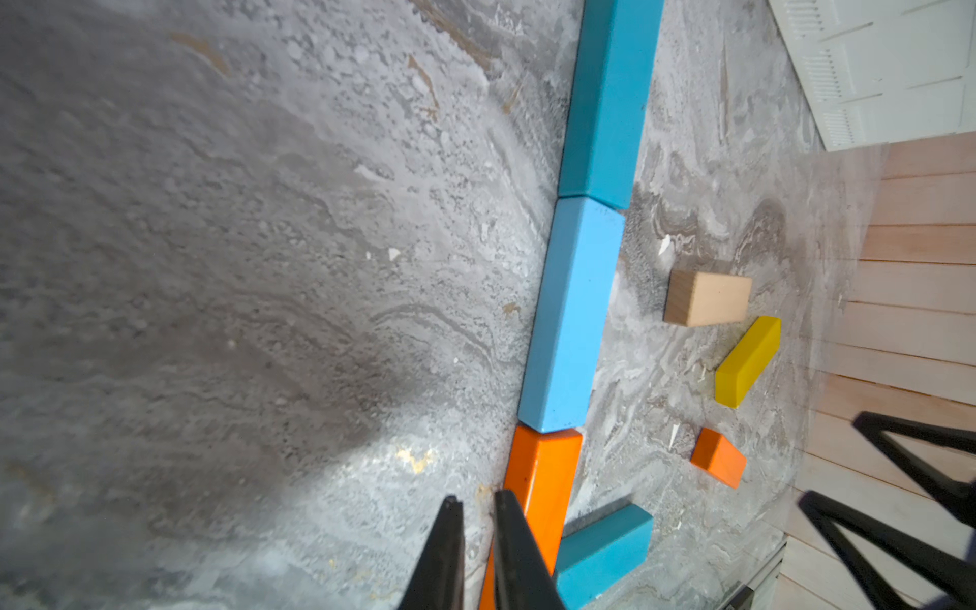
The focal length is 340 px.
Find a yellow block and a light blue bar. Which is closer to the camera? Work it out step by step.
Yellow block: pixel (737, 375), depth ≈ 25.7 cm
Light blue bar: pixel (587, 225), depth ≈ 12.8 cm
Compare the depths: 12.8 < 25.7
Closer to the camera: light blue bar
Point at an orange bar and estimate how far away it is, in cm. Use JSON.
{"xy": [717, 456], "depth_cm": 26.1}
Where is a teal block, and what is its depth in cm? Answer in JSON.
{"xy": [621, 24], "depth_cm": 12.0}
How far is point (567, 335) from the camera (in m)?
0.13
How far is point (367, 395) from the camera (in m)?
0.10
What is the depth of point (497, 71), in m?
0.11
